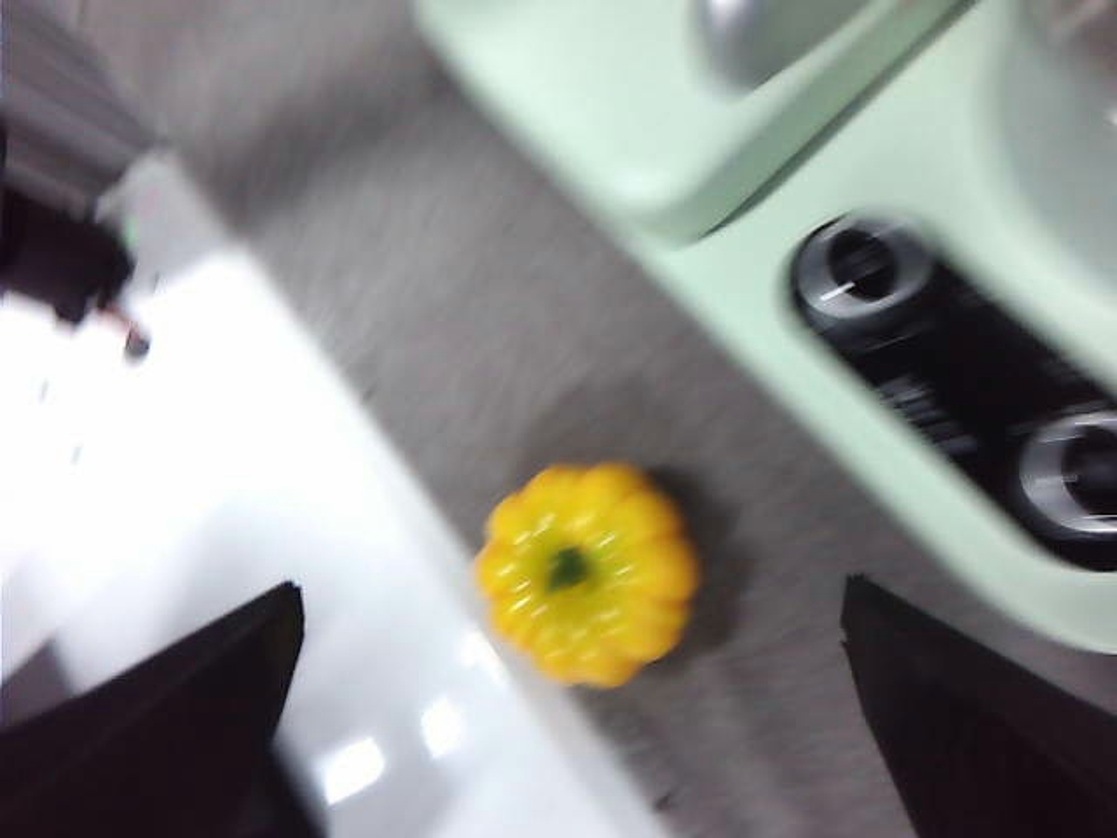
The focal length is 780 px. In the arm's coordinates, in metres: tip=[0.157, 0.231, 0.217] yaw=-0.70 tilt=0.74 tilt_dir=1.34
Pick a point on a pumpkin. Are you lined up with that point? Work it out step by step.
Pumpkin: pixel (589, 571)
Where the gripper would land if it went straight down: (765, 626)
Gap right in the picture ≈ -0.054 m
Gap up in the picture ≈ 0.017 m
Picture right, in the arm's axes = (cos(yaw), sin(yaw)) = (cos(-0.70), sin(-0.70)) = (0.765, -0.644)
Picture up, in the arm's axes = (-sin(yaw), cos(yaw)) = (0.644, 0.765)
Move = gap right * picture right + gap up * picture up = -0.054 * (0.765, -0.644) + 0.017 * (0.644, 0.765) = (-0.030, 0.048) m
Goal = tip + move = (0.157, 0.231) + (-0.030, 0.048) = (0.127, 0.279) m
Distance to move = sqrt((-0.030)^2 + 0.048^2) = 0.057 m
Lined up (within 0.02 m)? 0.057 >= 0.02, so no
